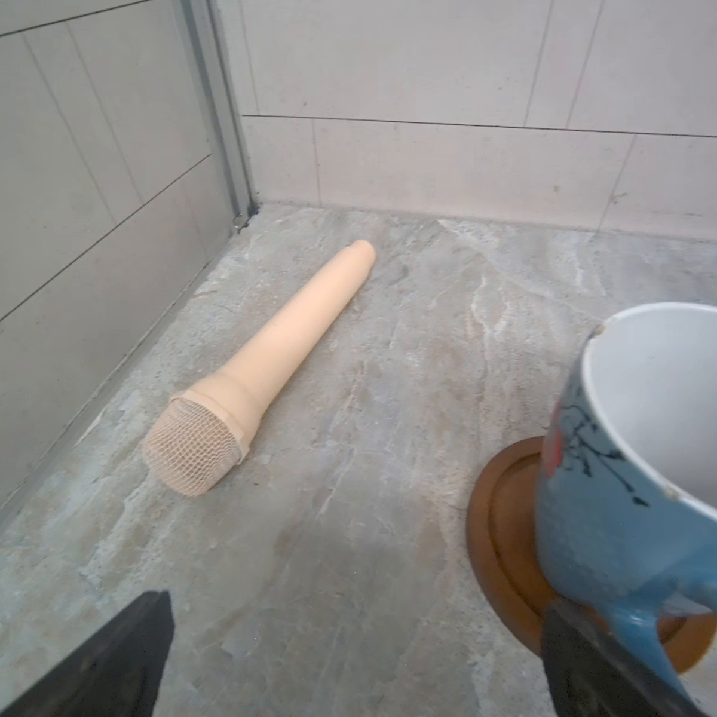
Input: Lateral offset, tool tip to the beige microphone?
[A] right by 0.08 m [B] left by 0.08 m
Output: [B]
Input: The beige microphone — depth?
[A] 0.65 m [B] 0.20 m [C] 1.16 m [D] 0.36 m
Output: [B]
